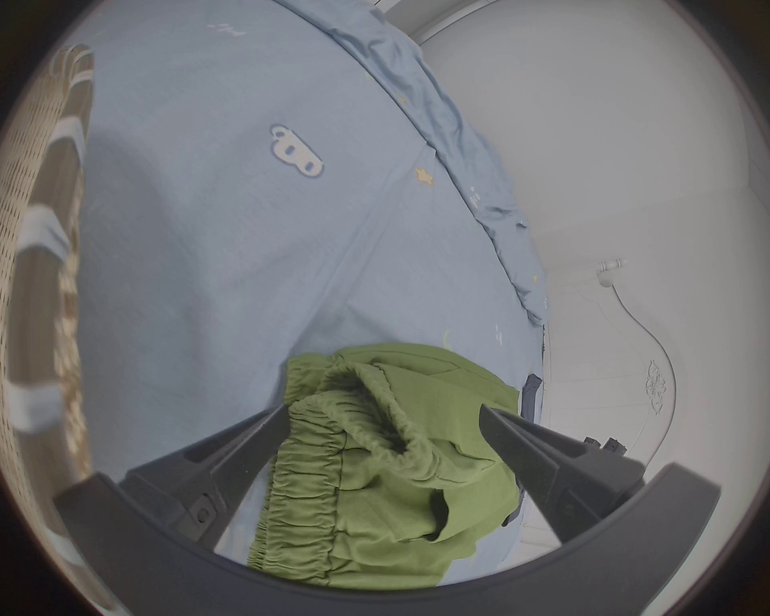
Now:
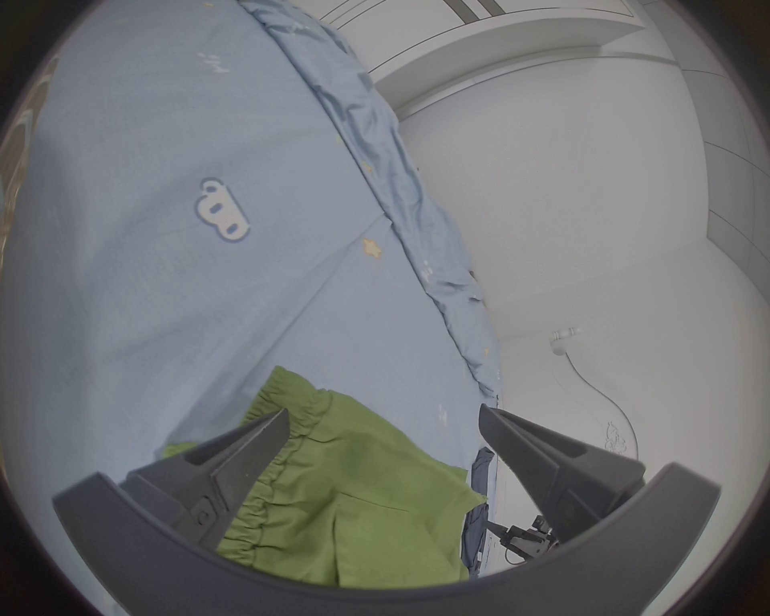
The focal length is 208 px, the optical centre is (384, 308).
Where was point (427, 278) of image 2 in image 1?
[476, 204]
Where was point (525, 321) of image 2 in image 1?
[572, 250]
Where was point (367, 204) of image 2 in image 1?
[410, 134]
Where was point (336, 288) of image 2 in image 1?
[403, 213]
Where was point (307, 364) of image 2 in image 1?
[393, 279]
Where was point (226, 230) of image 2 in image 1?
[304, 168]
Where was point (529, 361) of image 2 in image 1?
[575, 292]
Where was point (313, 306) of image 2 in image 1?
[389, 229]
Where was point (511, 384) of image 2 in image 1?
[557, 315]
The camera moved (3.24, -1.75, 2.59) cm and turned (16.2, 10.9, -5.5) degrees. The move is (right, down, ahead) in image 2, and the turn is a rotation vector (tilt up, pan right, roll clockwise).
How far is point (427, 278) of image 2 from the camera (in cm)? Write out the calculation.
In image 1: (476, 204)
Lens distortion: too large to triangulate
Depth by eye ≈ 41.8 cm
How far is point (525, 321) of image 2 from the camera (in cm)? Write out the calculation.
In image 1: (572, 250)
Lens distortion: too large to triangulate
Depth by eye ≈ 130.1 cm
